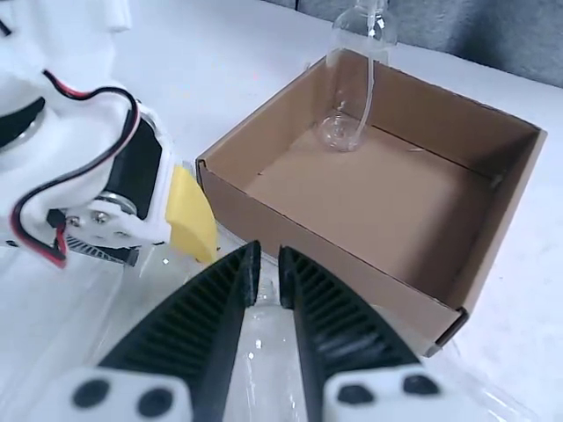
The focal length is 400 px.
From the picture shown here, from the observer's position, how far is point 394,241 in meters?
0.272

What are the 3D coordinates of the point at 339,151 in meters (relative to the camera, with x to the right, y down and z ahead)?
(0.042, -0.050, 0.329)

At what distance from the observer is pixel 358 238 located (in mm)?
271

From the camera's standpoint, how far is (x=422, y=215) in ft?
0.944

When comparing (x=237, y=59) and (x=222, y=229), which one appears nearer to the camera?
(x=222, y=229)

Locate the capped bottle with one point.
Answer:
(347, 119)

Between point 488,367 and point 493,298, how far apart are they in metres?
0.045

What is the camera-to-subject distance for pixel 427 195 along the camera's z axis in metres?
0.300

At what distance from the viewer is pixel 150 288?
0.778 ft

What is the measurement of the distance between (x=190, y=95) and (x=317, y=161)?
0.462ft

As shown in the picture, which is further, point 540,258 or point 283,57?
point 283,57

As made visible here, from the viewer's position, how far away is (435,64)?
42.0 cm

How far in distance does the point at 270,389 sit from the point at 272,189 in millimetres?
145

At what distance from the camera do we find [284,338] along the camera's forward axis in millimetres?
221

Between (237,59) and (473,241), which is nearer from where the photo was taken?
(473,241)

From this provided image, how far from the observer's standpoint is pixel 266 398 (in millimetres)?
202

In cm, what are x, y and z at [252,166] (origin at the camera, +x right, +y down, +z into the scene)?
(-2.8, -3.4, 29.9)

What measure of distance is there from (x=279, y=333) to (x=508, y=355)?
0.132m
